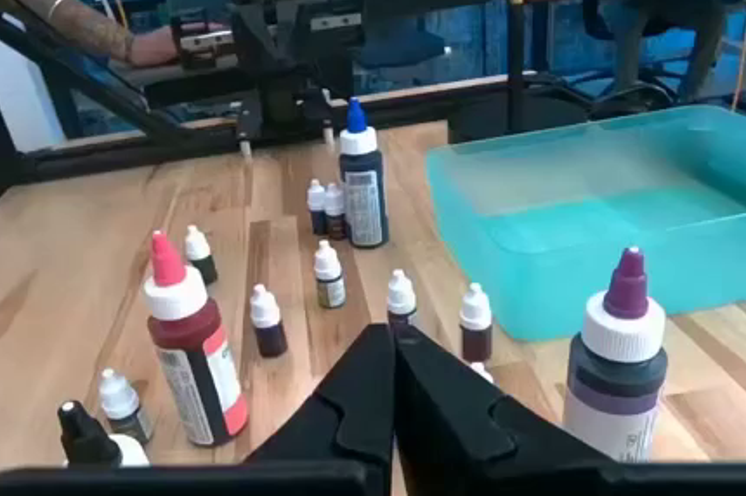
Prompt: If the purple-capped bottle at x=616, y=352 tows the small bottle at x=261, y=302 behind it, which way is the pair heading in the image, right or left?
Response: right

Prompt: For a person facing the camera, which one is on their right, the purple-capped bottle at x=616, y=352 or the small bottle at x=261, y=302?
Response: the small bottle

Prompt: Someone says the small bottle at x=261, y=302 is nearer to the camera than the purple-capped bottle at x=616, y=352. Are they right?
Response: no

